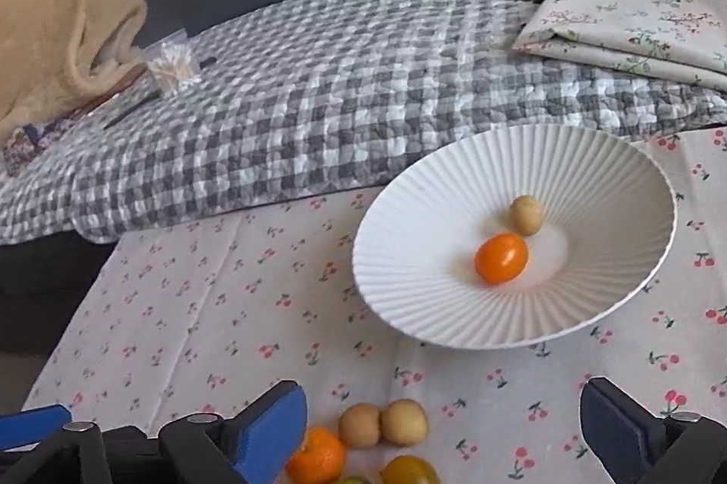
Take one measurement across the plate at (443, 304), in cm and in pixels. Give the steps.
Actual size ≈ 21.6 cm
Opposite edges: (356, 287), (670, 187)
Size in pixels = sqrt((670 - 356)^2 + (287 - 187)^2) = 330 px
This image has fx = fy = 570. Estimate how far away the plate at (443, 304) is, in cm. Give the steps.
Distance = focal length * actual size / size in pixels = 570 * 21.6 / 330 = 37.3 cm
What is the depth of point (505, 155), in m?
0.444
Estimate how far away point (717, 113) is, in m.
0.406
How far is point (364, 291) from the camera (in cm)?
35.8
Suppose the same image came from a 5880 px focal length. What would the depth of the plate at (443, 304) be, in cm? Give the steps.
Distance = focal length * actual size / size in pixels = 5880 * 21.6 / 330 = 384.9 cm
